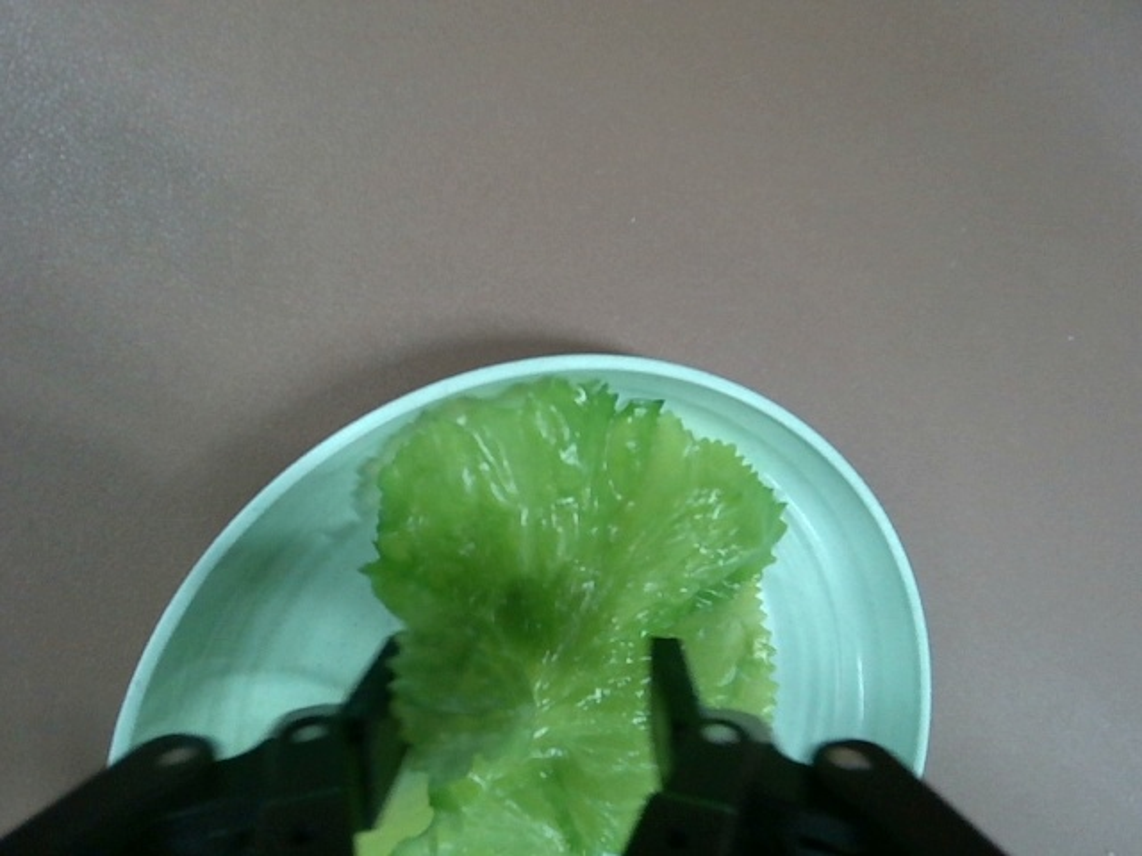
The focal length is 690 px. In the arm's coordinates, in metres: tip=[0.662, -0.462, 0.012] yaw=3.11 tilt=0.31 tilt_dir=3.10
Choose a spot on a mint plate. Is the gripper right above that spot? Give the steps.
Mint plate: at (857, 571)
Where the gripper would land: (533, 697)
Error right in the image ~ 0.089 m
Error up in the image ~ 0.022 m
Image right, in the arm's axes = (cos(yaw), sin(yaw)) = (cos(3.11), sin(3.11)) = (-1.000, 0.032)
Image up, in the arm's axes = (-sin(yaw), cos(yaw)) = (-0.032, -1.000)
Move = error right * image right + error up * image up = 0.089 * (-1.000, 0.032) + 0.022 * (-0.032, -1.000) = (-0.090, -0.019) m
New position = tip + move = (0.662, -0.462) + (-0.090, -0.019) = (0.572, -0.481) m
Distance to move = sqrt((-0.090)**2 + (-0.019)**2) = 0.092 m
Lined up (within 0.02 m)? 0.092 >= 0.02, so no
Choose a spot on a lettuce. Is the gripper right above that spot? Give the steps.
Lettuce: at (555, 571)
Where the gripper would land: (533, 697)
Error right in the image ~ 0.004 m
Error up in the image ~ 0.031 m
Image right, in the arm's axes = (cos(yaw), sin(yaw)) = (cos(3.11), sin(3.11)) = (-1.000, 0.032)
Image up, in the arm's axes = (-sin(yaw), cos(yaw)) = (-0.032, -1.000)
Move = error right * image right + error up * image up = 0.004 * (-1.000, 0.032) + 0.031 * (-0.032, -1.000) = (-0.005, -0.031) m
New position = tip + move = (0.662, -0.462) + (-0.005, -0.031) = (0.657, -0.493) m
Distance to move = sqrt((-0.005)**2 + (-0.031)**2) = 0.031 m
Lined up (within 0.02 m)? 0.031 >= 0.02, so no
